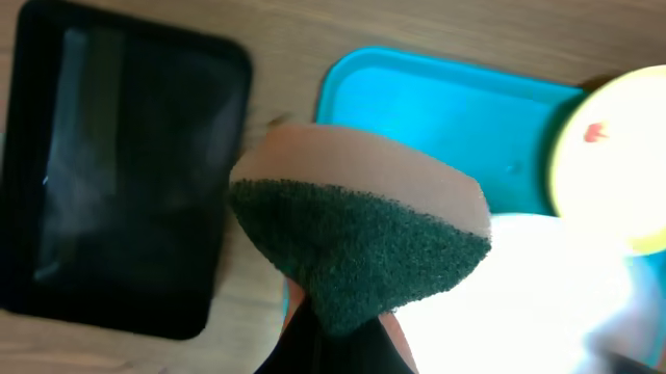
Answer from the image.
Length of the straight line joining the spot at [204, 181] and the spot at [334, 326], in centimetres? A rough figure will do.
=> 29
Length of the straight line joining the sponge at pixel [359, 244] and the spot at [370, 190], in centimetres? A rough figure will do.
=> 1
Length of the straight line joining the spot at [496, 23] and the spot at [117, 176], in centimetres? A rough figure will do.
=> 40
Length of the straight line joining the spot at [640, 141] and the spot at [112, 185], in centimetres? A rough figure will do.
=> 53
